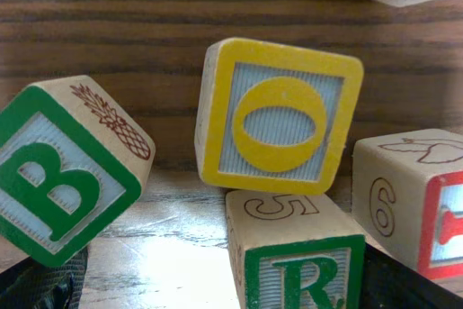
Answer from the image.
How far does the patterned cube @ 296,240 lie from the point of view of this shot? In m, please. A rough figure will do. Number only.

0.07

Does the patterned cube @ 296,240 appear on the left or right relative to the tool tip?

right

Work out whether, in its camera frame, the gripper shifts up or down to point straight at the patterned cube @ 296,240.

up

